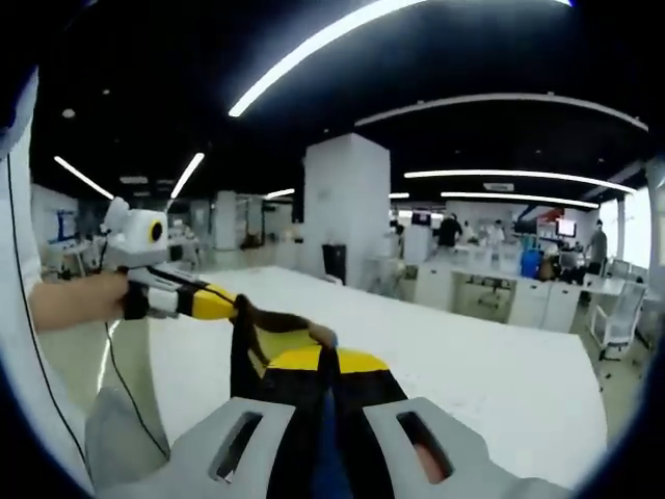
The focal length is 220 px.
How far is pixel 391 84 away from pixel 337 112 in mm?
951

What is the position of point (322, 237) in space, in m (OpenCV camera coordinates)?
(-0.098, -0.201, 3.413)

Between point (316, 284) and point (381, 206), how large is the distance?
2.379 metres

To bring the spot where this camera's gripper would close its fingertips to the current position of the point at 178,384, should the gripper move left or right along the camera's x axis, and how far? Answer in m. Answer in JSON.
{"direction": "left", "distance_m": 0.420}

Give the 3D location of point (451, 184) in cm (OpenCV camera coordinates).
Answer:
(367.8, -198.3, 569.6)

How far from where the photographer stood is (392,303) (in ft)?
3.816

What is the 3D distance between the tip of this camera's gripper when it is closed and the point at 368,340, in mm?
707

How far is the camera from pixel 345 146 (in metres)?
3.033

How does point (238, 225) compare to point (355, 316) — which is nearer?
point (355, 316)

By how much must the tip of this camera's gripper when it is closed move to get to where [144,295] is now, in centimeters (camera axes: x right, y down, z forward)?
(-21.3, -0.6, 4.8)

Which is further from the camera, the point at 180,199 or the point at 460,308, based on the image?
the point at 180,199

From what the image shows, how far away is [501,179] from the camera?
426.9cm

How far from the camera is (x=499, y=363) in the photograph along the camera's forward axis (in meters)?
0.492

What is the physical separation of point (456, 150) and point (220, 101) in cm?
403.1

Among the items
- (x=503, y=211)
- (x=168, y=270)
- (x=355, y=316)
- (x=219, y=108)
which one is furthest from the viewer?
(x=503, y=211)

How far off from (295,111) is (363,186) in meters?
1.493

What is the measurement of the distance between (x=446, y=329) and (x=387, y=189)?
10.258 feet

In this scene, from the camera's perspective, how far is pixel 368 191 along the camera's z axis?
3.232 m

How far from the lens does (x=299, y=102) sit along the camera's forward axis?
7.991 ft

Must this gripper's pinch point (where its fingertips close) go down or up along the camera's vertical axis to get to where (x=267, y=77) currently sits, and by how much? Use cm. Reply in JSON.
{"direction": "up", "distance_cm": 165.0}

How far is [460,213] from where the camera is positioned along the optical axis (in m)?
6.143

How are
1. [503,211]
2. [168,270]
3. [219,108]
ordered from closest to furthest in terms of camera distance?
1. [168,270]
2. [219,108]
3. [503,211]

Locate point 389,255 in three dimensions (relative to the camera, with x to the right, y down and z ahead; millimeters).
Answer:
(768, 60, 2754)

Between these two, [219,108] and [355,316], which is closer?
[355,316]

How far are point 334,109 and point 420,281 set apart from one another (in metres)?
2.503

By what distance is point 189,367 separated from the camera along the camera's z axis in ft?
1.633

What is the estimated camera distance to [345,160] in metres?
3.060
